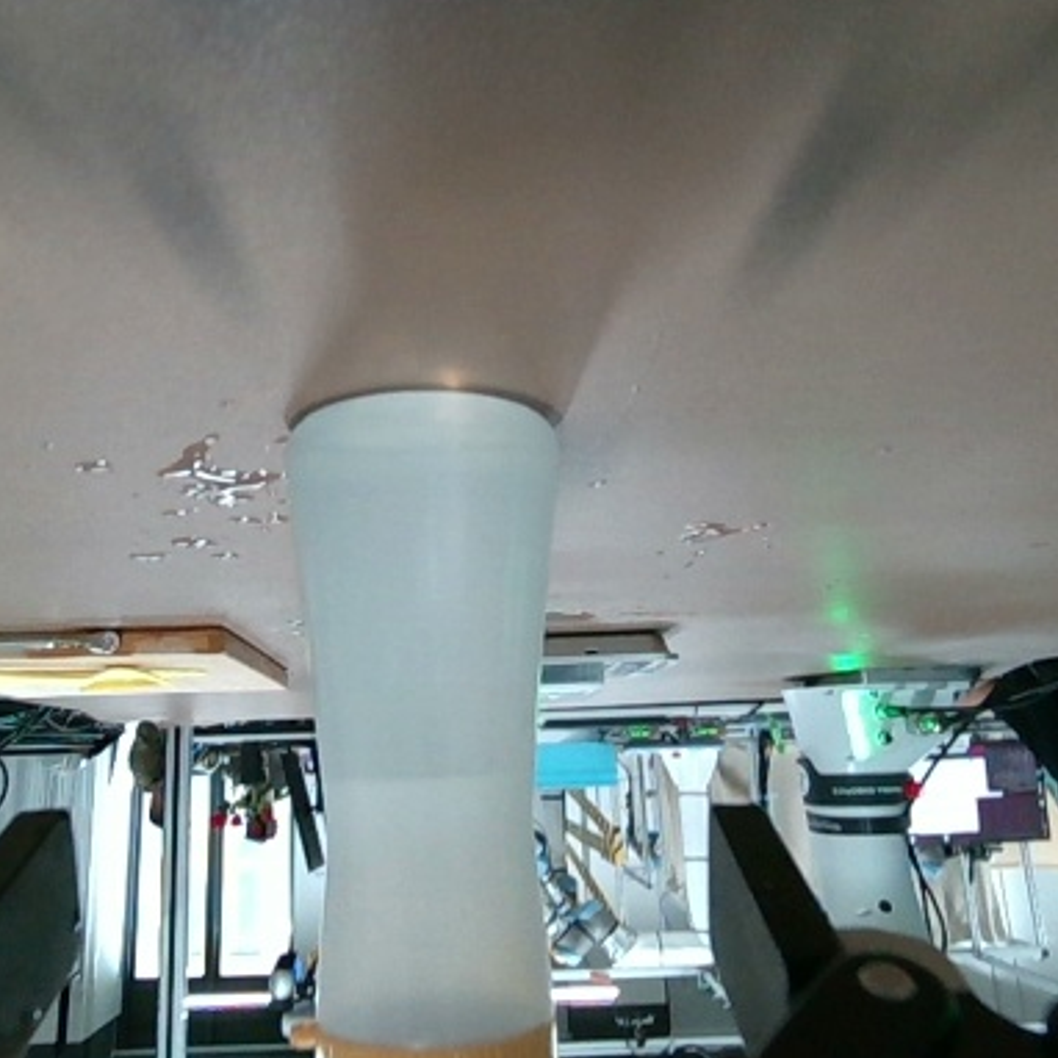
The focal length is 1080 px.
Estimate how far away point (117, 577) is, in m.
0.48
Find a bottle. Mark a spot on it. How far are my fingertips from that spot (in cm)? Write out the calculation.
Where the fingertips would meet: at (395, 818), depth ≈ 16.4 cm
Bottle: at (419, 702), depth ≈ 23.5 cm
Ahead = object depth - fingertip depth = 23.5 - 16.4 = 7.1 cm
Right of the fingertips ≈ 0.1 cm
Down from the fingertips ≈ 0.0 cm
Total distance = √(ahead² + right² + down²) = √(7.1² + 0.1² + 0.0²) = 7.1 cm
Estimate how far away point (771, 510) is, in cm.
39.5
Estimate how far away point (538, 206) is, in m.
0.17
